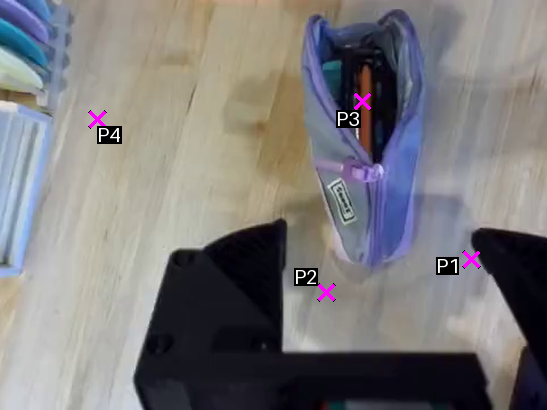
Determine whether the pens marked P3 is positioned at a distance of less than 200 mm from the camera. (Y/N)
N.
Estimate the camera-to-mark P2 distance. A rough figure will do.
411 mm.
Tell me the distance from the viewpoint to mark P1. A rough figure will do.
388 mm.
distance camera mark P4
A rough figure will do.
480 mm.
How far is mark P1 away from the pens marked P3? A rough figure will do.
181 mm.
